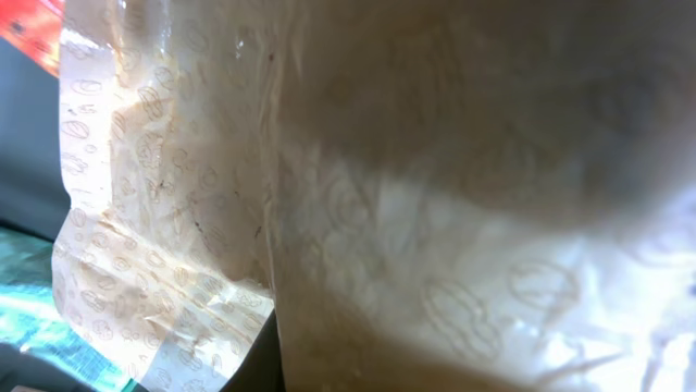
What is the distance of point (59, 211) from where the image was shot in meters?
0.175

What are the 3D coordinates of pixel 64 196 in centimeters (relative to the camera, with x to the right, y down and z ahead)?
(-13.9, 0.0, 17.1)

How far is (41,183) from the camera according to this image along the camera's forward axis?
0.167m

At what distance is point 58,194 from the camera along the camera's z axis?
170 mm

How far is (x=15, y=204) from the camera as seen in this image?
17.0cm

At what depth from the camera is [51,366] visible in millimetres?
221

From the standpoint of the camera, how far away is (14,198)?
0.169 m

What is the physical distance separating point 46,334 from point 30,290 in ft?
0.110

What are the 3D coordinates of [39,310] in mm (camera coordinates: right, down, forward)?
(-156, 57, 176)

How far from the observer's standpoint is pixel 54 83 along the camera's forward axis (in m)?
0.145

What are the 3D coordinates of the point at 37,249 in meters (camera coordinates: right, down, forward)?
(-0.157, 0.027, 0.176)

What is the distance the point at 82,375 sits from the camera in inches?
7.41

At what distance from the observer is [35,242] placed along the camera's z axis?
0.178 metres
